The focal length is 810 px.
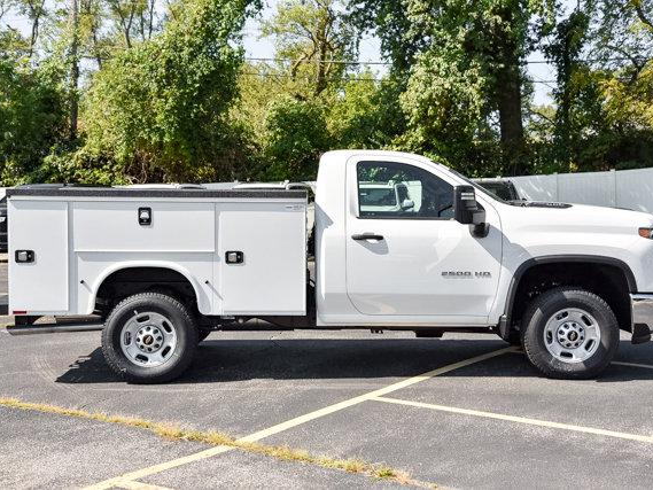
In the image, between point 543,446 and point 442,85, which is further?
point 442,85

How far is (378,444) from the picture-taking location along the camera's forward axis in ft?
18.1

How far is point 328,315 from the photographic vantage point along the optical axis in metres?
7.32

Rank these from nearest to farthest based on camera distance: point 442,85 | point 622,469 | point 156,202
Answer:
1. point 622,469
2. point 156,202
3. point 442,85

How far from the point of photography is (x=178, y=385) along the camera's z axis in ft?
24.0

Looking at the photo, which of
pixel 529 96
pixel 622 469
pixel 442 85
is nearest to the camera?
pixel 622 469

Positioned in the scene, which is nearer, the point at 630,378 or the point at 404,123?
the point at 630,378

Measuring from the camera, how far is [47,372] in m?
7.84

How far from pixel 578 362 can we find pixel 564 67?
2387 cm

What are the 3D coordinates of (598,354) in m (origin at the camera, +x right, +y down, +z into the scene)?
(2.44, 0.98, 7.22)

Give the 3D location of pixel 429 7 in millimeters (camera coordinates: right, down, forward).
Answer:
(3383, -7780, 26373)

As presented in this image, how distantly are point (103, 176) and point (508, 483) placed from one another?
26276mm

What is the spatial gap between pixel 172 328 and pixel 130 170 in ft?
74.9

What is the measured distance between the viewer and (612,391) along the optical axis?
692 cm

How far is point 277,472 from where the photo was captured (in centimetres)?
498

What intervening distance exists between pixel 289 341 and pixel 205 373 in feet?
5.96

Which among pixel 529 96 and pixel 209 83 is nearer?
pixel 209 83

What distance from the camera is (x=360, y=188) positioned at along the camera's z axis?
736cm

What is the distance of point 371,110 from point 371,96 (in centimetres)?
75

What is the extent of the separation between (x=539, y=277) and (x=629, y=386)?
1258 mm

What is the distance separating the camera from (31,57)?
1264 inches

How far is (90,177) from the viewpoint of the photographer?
2963 cm

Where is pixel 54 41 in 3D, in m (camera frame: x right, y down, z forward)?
(-10.87, -8.12, 32.20)
